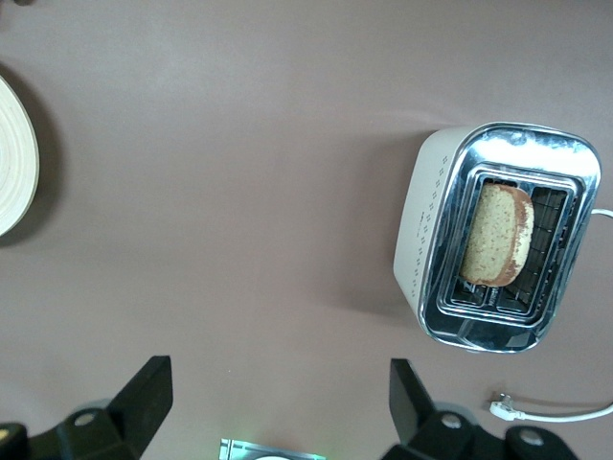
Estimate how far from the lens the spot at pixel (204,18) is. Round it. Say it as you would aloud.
fifty-one centimetres
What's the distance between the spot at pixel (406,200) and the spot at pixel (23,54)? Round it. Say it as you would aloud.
fifty-nine centimetres
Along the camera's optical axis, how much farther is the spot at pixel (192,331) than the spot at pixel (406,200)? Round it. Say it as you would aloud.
eight centimetres
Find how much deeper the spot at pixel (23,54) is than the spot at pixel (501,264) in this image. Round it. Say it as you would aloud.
sixteen centimetres
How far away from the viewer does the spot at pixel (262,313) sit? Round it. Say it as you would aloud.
sixty-one centimetres
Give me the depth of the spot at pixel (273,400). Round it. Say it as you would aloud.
sixty-five centimetres
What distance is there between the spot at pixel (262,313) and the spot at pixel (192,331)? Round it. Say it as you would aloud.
thirteen centimetres
